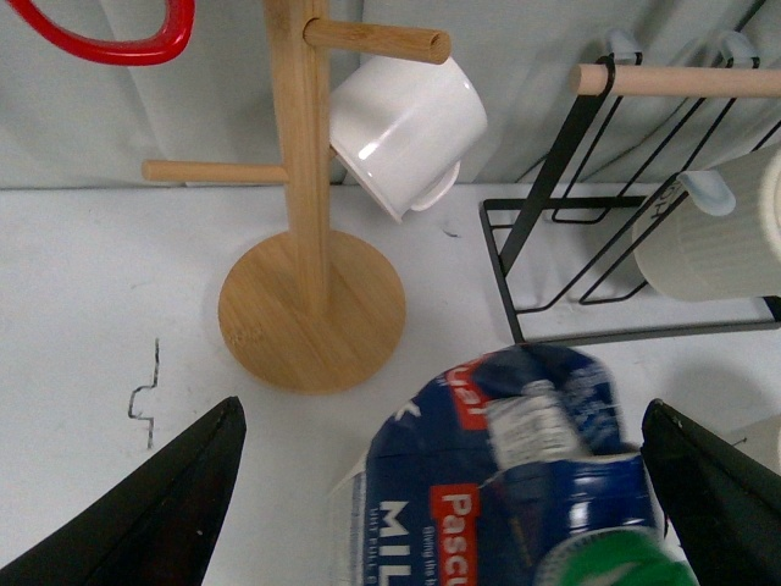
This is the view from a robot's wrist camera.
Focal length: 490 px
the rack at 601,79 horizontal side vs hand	right
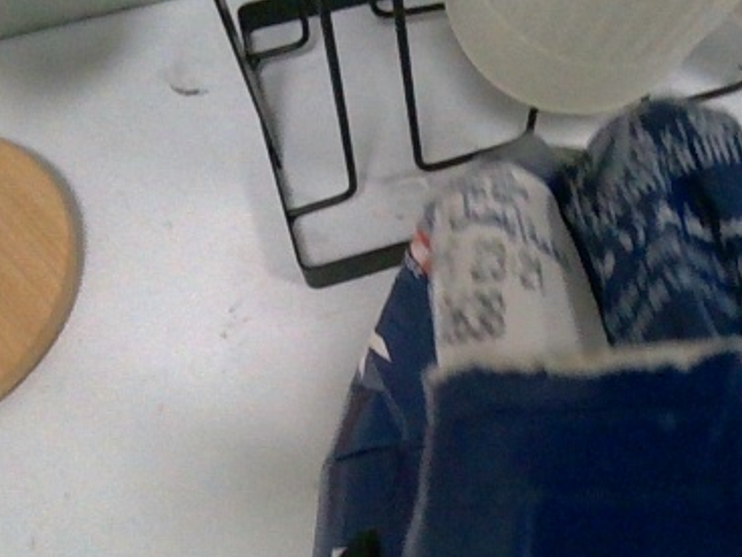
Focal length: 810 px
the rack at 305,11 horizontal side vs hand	left
